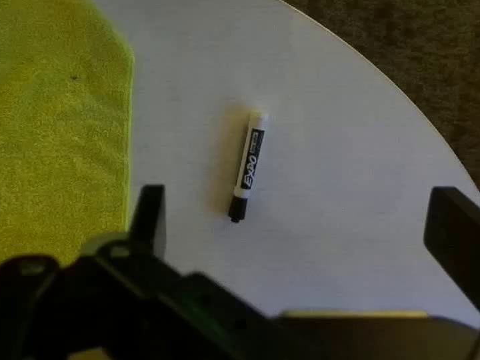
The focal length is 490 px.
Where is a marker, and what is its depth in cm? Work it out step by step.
Location: (258, 121)
Opposite edges: (235, 222), (260, 112)
Apparent size = sqrt((260 - 235)^2 + (222 - 112)^2) = 113 px
True size ≈ 12.1 cm
Depth = focal length * true size / apparent size = 490 * 12.1 / 113 = 52.5 cm
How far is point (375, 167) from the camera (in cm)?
55.4
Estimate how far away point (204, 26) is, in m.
0.493
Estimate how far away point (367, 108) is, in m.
0.539
